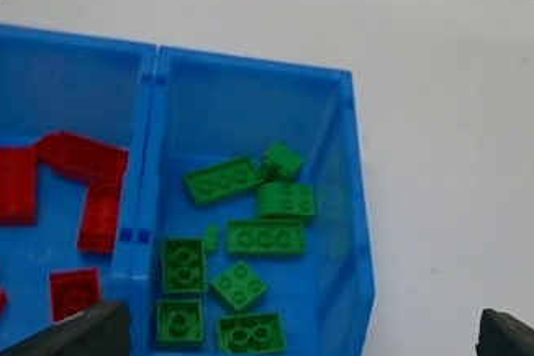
From the hand's current position, the green lego @ (x=251, y=237) is to the left.
From the hand's current position, the green brick @ (x=239, y=332) is to the left.
The depth at the green lego @ (x=251, y=237) is 52.9 cm.
Measured from the camera, the green brick @ (x=239, y=332) is 47.2 cm away.
